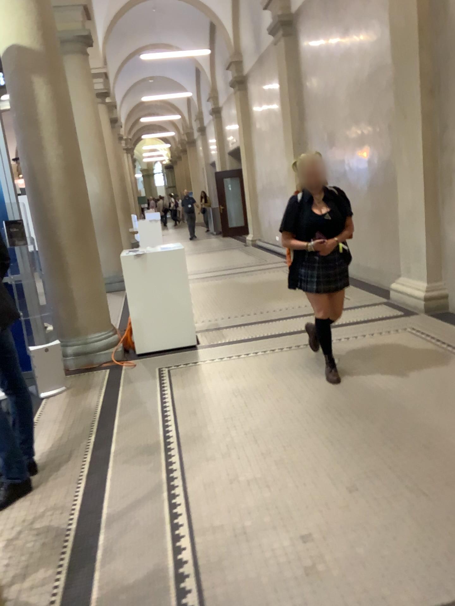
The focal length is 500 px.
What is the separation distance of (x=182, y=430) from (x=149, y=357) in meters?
1.71

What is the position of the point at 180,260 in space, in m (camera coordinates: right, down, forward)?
(-0.46, -0.39, 4.78)

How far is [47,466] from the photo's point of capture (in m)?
2.94

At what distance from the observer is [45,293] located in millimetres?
4504

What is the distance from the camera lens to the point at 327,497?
2.36m

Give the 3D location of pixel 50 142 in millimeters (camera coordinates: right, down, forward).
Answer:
(-1553, -1385, 4352)

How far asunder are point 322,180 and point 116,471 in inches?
95.1

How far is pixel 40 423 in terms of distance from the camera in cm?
353

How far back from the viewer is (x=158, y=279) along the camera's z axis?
472cm

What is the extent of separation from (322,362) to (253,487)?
1.83m

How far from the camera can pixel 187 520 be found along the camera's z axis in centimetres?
231

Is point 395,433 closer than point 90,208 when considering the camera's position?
Yes

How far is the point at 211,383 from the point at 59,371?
4.21 ft

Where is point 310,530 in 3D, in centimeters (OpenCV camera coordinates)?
(35, 99, 216)

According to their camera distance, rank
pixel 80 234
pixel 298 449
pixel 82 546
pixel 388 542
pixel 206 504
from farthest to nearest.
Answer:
1. pixel 80 234
2. pixel 298 449
3. pixel 206 504
4. pixel 82 546
5. pixel 388 542

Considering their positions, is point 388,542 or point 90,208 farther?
point 90,208

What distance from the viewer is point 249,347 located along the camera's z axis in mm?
4730

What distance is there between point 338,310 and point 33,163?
2.79 m

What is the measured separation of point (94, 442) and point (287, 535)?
1.51 metres

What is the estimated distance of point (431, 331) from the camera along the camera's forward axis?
4.57 meters

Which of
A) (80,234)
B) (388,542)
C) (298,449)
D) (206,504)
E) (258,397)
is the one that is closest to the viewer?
(388,542)

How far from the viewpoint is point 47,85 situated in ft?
14.1

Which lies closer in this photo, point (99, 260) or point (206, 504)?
point (206, 504)
